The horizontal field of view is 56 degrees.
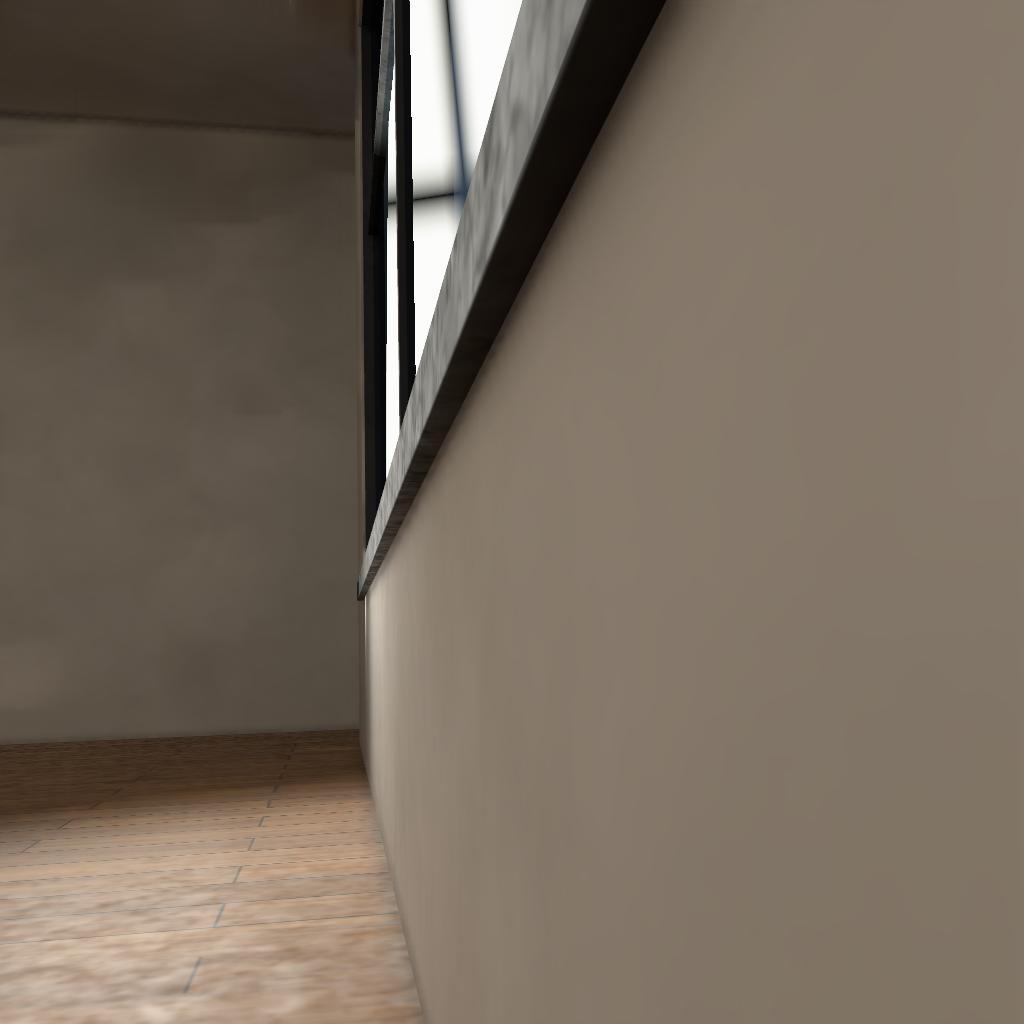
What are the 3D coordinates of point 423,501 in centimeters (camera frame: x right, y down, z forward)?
(-8.8, -1.0, 95.0)

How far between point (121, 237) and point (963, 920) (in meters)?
5.164

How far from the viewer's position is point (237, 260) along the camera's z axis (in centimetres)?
477.9

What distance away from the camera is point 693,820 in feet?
0.757

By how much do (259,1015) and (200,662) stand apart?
3.680 meters

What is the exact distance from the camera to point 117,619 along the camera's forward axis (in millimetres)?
4444

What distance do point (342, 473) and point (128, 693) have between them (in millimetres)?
1417

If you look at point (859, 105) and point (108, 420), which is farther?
point (108, 420)

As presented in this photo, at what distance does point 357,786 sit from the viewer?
2.662 metres

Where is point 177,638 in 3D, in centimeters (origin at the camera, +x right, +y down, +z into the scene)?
(-156.3, 59.1, 447.8)

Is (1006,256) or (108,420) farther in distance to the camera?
(108,420)

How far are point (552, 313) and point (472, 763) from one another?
0.335 meters

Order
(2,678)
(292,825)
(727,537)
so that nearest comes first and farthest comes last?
(727,537) < (292,825) < (2,678)

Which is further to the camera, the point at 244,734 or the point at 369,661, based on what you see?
the point at 244,734

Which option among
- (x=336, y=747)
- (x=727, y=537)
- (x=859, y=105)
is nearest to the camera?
(x=859, y=105)

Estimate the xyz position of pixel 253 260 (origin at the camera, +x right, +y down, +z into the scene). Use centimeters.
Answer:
(-129.2, -125.7, 479.3)

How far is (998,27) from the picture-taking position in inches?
4.85

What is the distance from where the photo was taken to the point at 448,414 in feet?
2.233

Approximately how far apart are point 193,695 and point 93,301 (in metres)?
1.952

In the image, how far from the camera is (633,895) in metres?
0.278

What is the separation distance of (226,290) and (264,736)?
2.172 metres

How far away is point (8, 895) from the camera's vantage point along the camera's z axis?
1.548 meters

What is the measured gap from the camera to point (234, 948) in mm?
1235
